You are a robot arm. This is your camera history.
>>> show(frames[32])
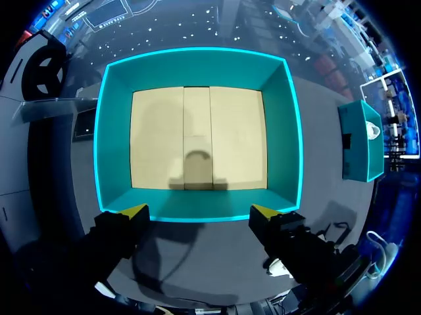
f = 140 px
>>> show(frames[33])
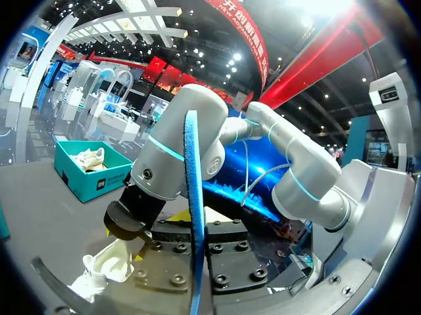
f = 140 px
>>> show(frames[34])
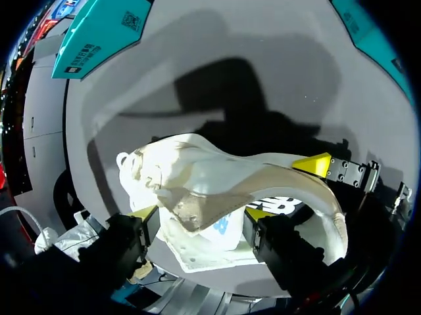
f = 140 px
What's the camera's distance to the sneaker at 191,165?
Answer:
12.1 centimetres
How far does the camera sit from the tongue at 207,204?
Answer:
8.4 centimetres
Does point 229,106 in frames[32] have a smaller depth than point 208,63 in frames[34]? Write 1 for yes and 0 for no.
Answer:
0
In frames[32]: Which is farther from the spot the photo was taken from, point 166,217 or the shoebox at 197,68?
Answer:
the shoebox at 197,68
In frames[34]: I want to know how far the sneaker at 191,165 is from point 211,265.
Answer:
8.8 centimetres
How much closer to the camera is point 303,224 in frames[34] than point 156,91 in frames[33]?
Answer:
603.3 centimetres
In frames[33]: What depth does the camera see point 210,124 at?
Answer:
19.0 centimetres
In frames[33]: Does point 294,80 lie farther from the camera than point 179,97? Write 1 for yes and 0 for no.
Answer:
1
